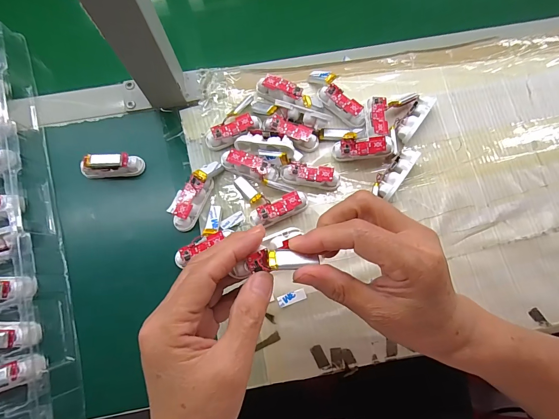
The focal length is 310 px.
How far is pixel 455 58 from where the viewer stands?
375 millimetres

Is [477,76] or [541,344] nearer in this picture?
[541,344]

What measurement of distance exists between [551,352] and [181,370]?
0.844 ft

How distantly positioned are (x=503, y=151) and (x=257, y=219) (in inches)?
10.98

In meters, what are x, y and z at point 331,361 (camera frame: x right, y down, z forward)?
(0.048, 0.139, 0.287)

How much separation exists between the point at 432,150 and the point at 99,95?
1.243 ft

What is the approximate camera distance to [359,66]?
0.37m

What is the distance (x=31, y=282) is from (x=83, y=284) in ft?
0.14

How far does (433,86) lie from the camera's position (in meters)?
0.36

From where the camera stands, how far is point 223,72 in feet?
1.19

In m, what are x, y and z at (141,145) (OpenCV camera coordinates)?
(-0.153, -0.071, 0.350)

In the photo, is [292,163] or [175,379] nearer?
[175,379]

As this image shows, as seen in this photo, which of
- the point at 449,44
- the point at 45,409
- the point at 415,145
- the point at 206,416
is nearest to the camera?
the point at 206,416

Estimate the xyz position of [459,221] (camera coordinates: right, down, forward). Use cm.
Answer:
(18.4, 1.3, 32.3)

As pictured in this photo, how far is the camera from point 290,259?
0.675ft

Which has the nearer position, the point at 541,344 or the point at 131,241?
the point at 541,344

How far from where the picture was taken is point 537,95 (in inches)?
14.23

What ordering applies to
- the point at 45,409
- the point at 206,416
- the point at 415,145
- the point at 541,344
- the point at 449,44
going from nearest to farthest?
the point at 206,416
the point at 541,344
the point at 45,409
the point at 415,145
the point at 449,44

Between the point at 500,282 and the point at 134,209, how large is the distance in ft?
1.23

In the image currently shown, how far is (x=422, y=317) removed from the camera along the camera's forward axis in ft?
0.64

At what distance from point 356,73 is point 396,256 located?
26.4 centimetres

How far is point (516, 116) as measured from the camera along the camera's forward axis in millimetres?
357

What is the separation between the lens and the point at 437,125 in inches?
13.88
